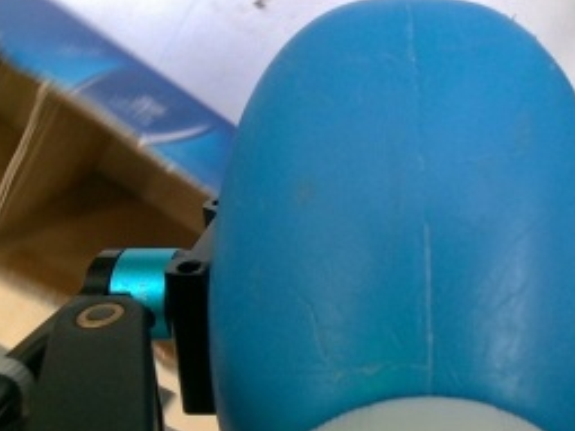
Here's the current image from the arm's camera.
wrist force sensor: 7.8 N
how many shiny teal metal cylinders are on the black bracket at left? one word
One
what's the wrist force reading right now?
The wrist force sensor reads 7.8 N.
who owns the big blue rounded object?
Can't tell who owns it from the photo.
Estimate the camera's range to the blue bottle @ (411, 204). Tell me briefly.
About 2.6 inches.
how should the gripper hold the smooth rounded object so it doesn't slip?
Firm, even grip on its sides.
